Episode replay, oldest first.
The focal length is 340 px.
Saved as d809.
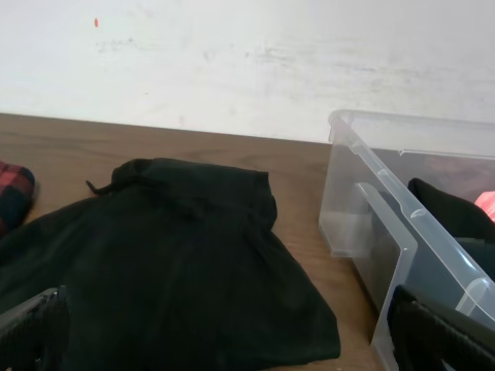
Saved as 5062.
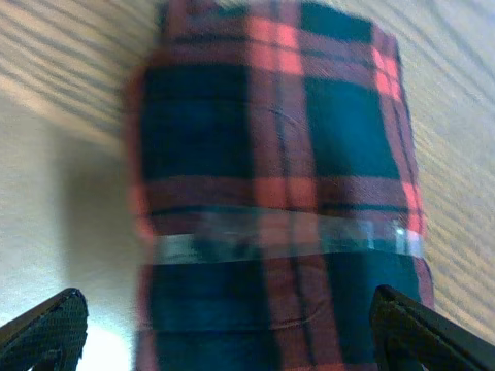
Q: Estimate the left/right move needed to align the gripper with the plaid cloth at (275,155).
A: Right by 2.5 centimeters.
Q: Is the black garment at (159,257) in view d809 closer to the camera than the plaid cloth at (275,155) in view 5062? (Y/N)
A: N.
